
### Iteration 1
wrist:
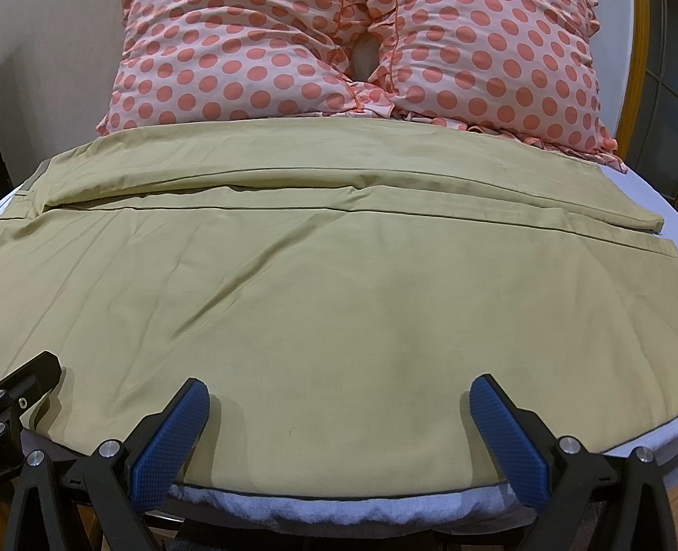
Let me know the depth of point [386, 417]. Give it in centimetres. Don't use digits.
Eight centimetres.

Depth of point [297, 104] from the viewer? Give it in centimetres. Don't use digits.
Thirty-seven centimetres.

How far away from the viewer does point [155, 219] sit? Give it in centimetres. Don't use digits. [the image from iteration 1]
Eighteen centimetres.


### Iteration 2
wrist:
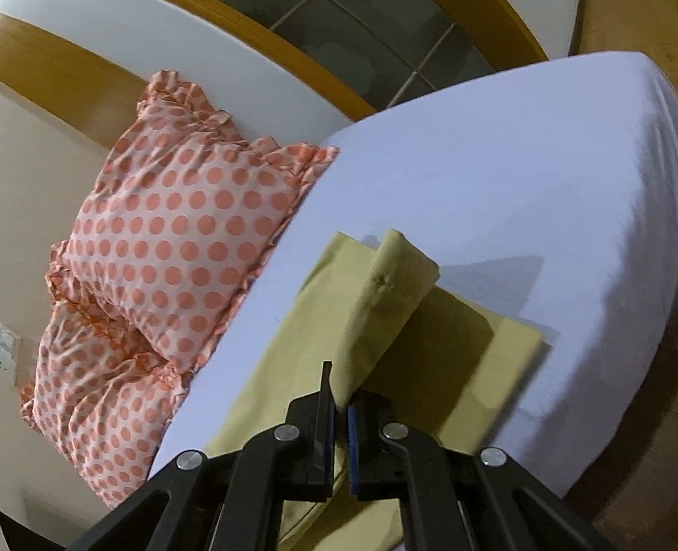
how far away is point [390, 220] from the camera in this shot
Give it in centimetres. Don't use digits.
Twenty-four centimetres.

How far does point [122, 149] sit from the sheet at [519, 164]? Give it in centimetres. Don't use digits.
Fifty-five centimetres.

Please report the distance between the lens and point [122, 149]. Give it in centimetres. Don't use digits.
Forty centimetres.


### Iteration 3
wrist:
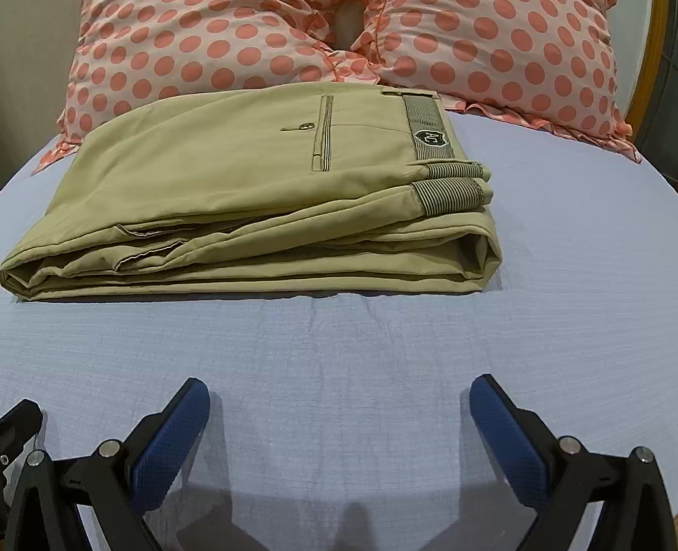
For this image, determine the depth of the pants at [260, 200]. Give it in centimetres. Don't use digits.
Fifteen centimetres.

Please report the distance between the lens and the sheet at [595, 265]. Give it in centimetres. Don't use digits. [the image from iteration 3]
Seventeen centimetres.

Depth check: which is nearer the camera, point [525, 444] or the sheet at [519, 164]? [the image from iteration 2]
Point [525, 444].

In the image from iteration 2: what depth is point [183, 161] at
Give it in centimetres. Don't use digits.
Forty centimetres.

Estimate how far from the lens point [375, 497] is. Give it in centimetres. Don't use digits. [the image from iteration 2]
Six centimetres.

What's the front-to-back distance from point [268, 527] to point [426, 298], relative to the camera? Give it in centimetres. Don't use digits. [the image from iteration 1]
Five centimetres.

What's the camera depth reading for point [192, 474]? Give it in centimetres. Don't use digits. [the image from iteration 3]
Nine centimetres.

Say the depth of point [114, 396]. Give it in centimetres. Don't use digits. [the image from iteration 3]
Eleven centimetres.

